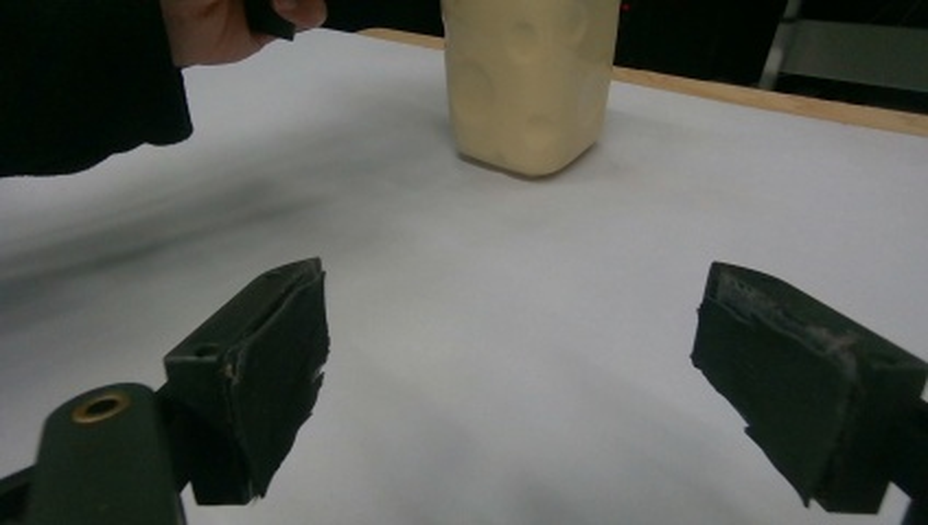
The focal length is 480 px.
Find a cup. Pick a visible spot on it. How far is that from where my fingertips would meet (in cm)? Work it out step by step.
Where the fingertips would meet: at (500, 289), depth ~ 11.2 cm
Cup: at (530, 49), depth ~ 24.2 cm
Ahead = object depth - fingertip depth = 24.2 - 11.2 = 13.0 cm
Right of the fingertips ~ 2.6 cm
Down from the fingertips ~ -11.5 cm
Total distance = sqrt(ahead**2 + right**2 + down**2) = sqrt(13.0**2 + 2.6**2 + (-11.5)**2) = 17.6 cm
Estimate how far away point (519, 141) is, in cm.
27.8
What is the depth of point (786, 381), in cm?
7.3
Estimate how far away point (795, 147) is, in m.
0.310
